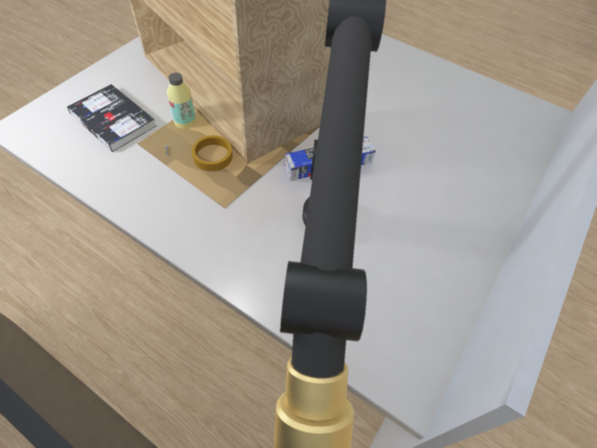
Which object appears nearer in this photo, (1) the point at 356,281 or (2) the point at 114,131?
(1) the point at 356,281

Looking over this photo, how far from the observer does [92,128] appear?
99.9 centimetres

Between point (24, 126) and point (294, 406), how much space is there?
978 millimetres

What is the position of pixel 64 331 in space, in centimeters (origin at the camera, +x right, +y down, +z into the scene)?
(-77.4, 35.4, 140.4)

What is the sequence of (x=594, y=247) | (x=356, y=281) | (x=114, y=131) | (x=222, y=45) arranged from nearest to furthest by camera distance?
(x=356, y=281)
(x=222, y=45)
(x=114, y=131)
(x=594, y=247)

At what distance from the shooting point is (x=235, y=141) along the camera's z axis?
1.01 m

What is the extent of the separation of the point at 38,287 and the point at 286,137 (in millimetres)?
1091

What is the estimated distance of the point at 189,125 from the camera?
3.398ft

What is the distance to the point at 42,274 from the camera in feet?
4.97

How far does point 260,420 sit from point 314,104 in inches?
36.62

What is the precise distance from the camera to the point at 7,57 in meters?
2.18

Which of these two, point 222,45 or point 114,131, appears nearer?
point 222,45

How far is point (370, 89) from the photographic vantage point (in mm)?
1161

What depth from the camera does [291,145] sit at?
102.5 centimetres

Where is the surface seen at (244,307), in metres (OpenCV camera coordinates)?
(-0.101, 0.155, 0.789)

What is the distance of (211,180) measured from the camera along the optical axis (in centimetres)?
95.2

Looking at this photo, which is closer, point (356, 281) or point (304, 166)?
point (356, 281)

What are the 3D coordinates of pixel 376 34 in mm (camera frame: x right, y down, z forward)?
(110, -266, 597)

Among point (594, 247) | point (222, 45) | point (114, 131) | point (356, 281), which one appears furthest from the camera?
point (594, 247)

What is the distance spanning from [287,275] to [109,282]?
4.243ft

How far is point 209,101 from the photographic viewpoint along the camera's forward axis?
42.64 inches

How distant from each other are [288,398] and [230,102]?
827 mm

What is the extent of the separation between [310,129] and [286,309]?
72.9 centimetres
